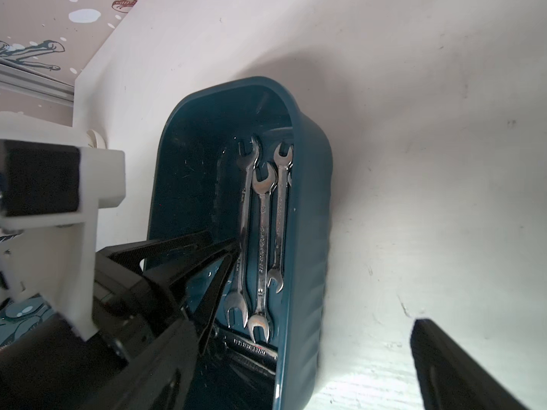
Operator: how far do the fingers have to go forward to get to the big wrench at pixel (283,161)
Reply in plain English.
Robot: The along-axis distance from the fingertips to the big wrench at pixel (283,161) works out to 6.1 in.
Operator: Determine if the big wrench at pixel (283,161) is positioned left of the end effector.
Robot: yes
